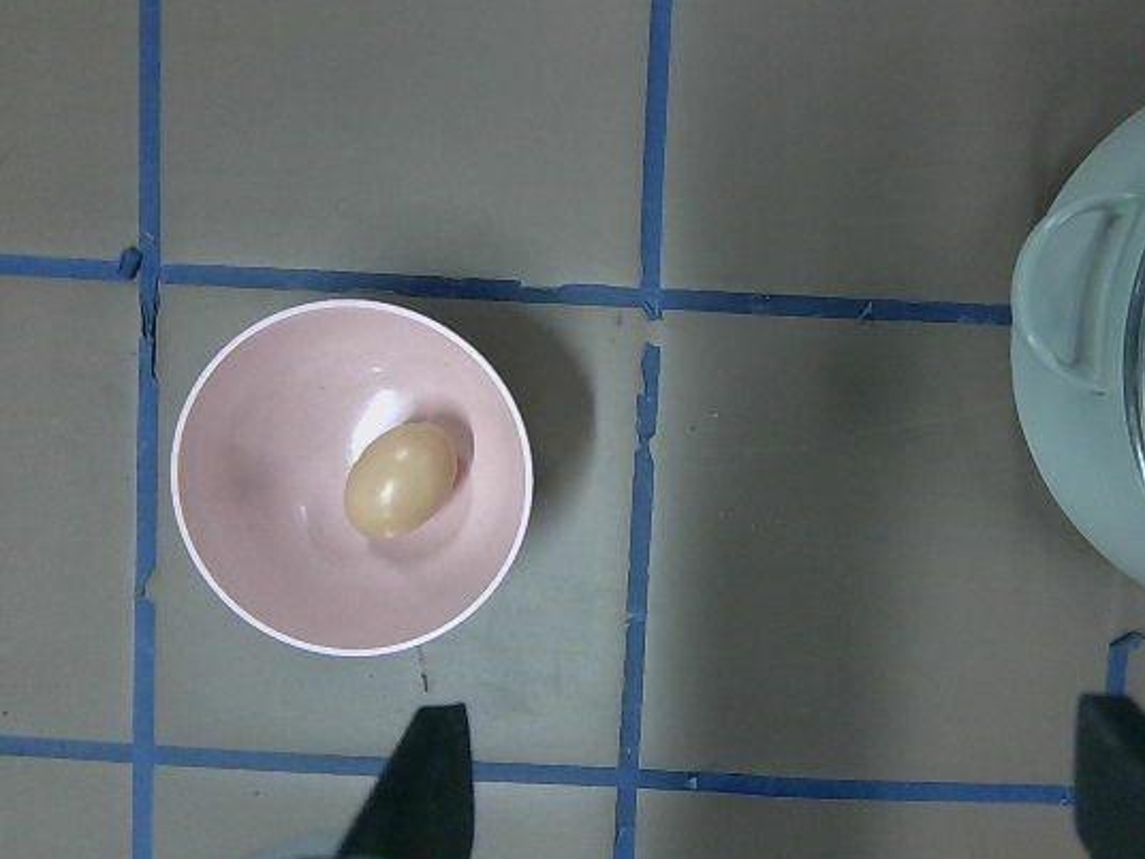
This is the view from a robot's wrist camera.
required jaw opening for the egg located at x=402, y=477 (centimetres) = 4.3
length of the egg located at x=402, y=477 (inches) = 2.5
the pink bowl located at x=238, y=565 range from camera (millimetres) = 429
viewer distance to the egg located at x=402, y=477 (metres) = 0.442
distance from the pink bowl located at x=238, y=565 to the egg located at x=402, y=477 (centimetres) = 7.8
